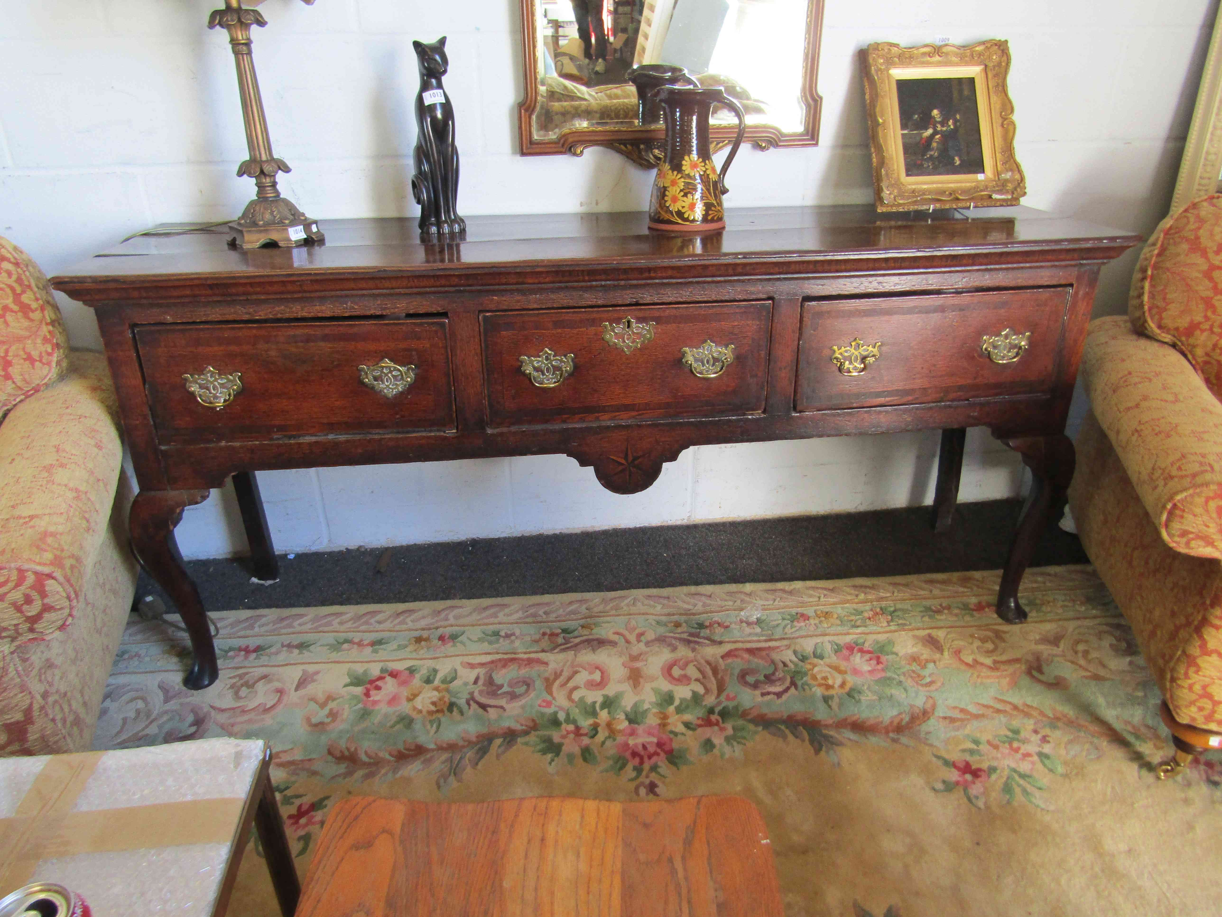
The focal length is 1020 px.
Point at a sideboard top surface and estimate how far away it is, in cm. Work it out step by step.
Location: (587, 250)
Opposite edges: (51, 279), (1129, 235)
Size in pixels = sqrt((1129 - 51)**2 + (279 - 235)**2) = 1079 px
True size ~ 177.3 cm
Depth = focal length * true size / size in pixels = 1020 * 177.3 / 1079 = 167.6 cm
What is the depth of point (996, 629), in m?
2.043
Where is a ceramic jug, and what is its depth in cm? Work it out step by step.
Location: (691, 161)
Opposite edges: (684, 231), (698, 88)
Size in pixels = sqrt((698 - 684)**2 + (231 - 88)**2) = 144 px
True size ~ 25.5 cm
Depth = focal length * true size / size in pixels = 1020 * 25.5 / 144 = 180.6 cm
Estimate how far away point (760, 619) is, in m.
2.084
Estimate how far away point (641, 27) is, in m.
1.970
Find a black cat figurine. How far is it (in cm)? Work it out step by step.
Location: (436, 146)
Opposite edges: (432, 45), (439, 234)
Size in pixels = sqrt((439 - 432)**2 + (234 - 45)**2) = 189 px
True size ~ 33.3 cm
Depth = focal length * true size / size in pixels = 1020 * 33.3 / 189 = 179.7 cm
